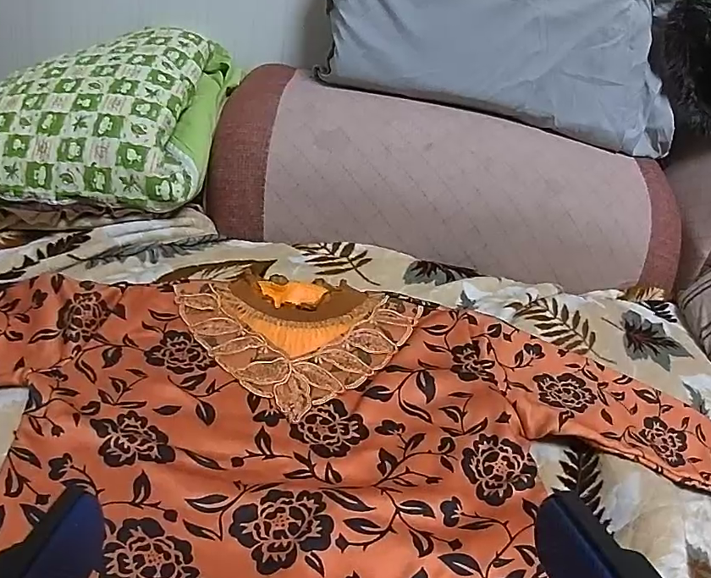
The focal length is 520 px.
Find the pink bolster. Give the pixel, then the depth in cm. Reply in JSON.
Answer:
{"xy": [442, 183], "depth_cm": 75.1}

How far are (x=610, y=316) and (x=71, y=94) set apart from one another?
2.844 feet

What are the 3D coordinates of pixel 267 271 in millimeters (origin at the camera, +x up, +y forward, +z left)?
(23, 666, 112)

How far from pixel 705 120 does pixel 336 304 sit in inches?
31.53

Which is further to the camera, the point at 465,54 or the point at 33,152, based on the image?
the point at 465,54

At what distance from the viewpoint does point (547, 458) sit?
47.2 centimetres

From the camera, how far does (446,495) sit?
1.319 feet

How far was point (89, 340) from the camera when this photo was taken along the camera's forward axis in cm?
48.4

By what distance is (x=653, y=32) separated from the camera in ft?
2.583

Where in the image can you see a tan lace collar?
(302,352)

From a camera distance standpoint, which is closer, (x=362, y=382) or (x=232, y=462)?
(x=232, y=462)

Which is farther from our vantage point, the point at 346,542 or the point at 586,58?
the point at 586,58

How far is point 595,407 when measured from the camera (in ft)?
1.711

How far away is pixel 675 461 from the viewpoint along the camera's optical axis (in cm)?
46.8

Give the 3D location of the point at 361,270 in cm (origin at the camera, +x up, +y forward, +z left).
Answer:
(2.5, 70.0, -0.8)

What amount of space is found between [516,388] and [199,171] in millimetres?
511

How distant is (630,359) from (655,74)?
22.71 inches

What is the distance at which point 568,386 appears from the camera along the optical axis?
549 millimetres

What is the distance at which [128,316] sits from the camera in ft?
1.739
